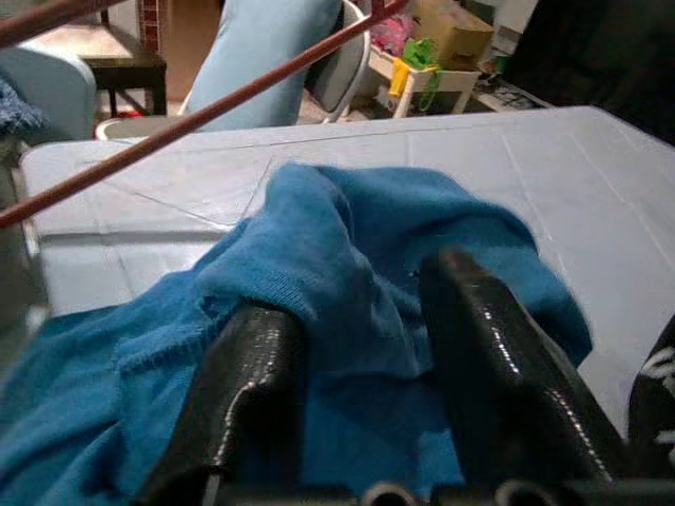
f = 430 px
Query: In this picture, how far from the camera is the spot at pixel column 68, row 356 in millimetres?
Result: 150
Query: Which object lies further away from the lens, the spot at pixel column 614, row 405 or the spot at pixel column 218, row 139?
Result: spot at pixel column 218, row 139
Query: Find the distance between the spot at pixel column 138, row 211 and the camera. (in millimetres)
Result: 245
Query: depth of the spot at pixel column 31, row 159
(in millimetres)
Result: 255
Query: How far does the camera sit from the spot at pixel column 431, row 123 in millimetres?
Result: 451
